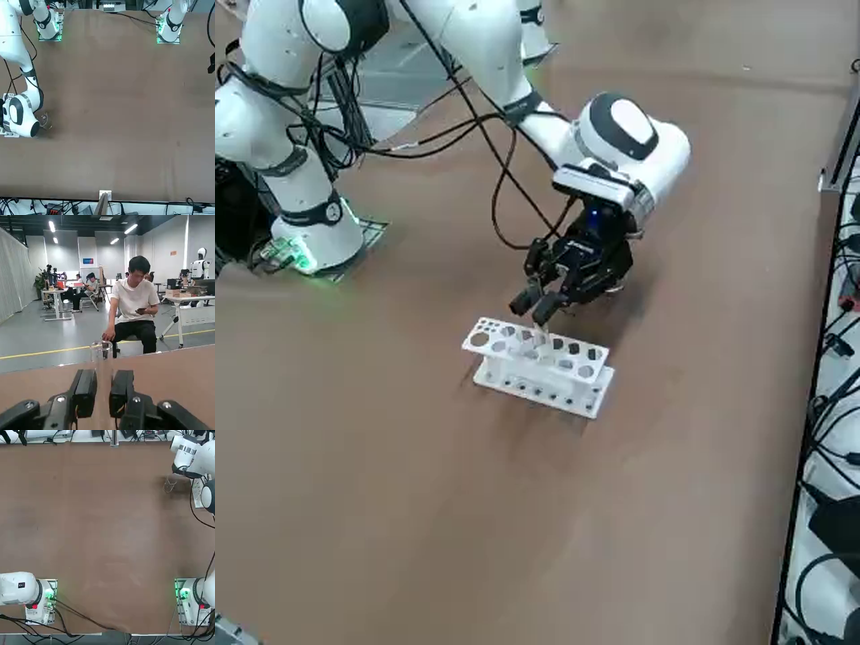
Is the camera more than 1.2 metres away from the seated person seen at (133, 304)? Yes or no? Yes.
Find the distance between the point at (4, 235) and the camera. The point at (4, 235) has a depth from the camera of 4.93 metres.
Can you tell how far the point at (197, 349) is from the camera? From the lens, the point at (197, 349) is about 0.70 metres away.
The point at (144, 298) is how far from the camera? The point at (144, 298) has a depth from the camera of 1.62 metres.
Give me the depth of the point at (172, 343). Seen from the camera, the point at (172, 343) lies at a depth of 2.66 metres.
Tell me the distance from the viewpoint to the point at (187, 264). Measured from the camera, the point at (187, 264) is 5.14 metres away.
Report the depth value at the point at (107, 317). Relative to the camera, the point at (107, 317) sits at a depth of 4.42 metres.
